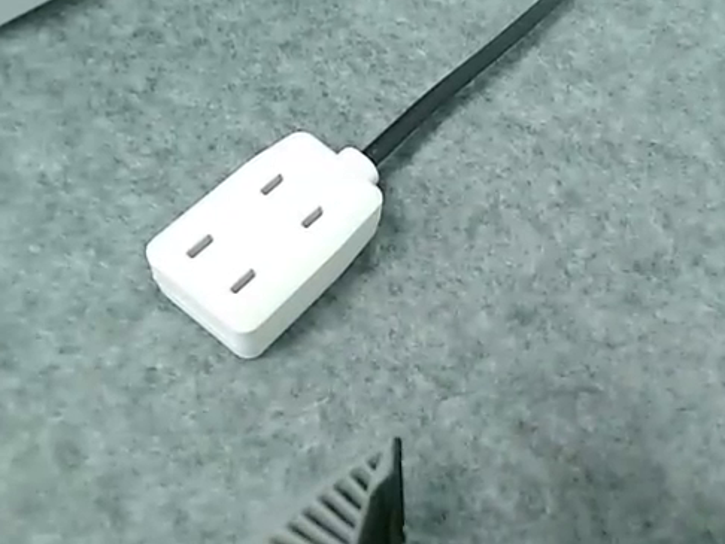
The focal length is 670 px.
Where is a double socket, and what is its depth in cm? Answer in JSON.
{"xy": [267, 237], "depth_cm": 13.0}
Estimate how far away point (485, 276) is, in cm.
15.2
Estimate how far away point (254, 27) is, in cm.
15.7
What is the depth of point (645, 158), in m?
0.172
